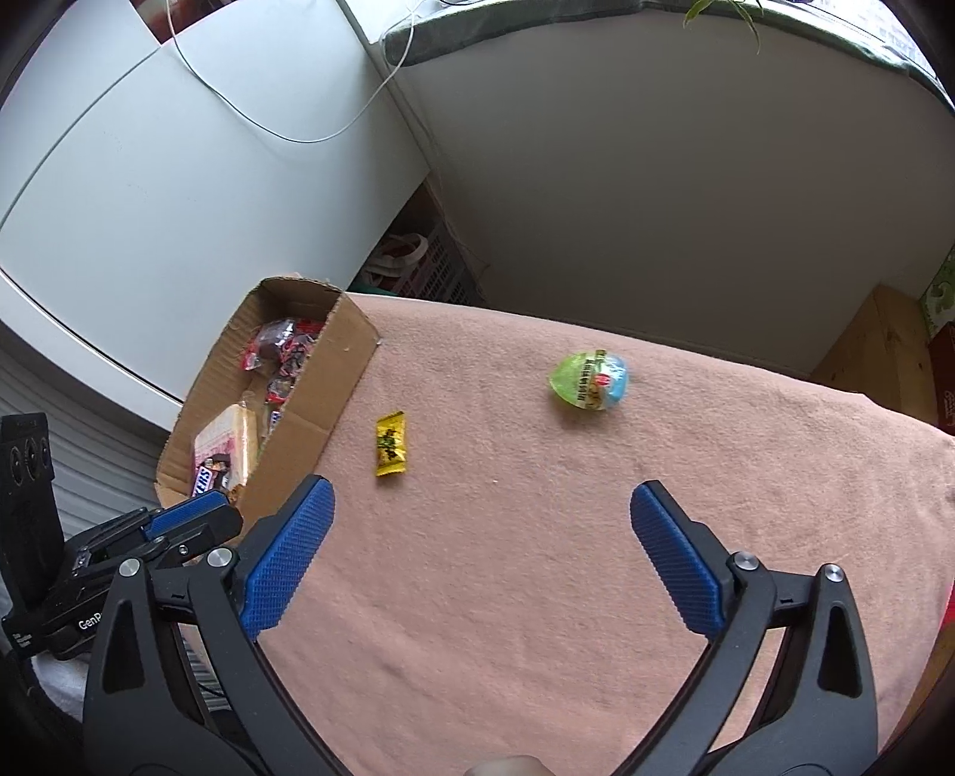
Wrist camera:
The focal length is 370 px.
Measure the width of the green egg-shaped snack at 590,379 from the image. (in inches) Digits only. -> 2.0
I'd like the distance from the camera to the yellow candy at 390,445. (in inches) Digits only. -> 10.0
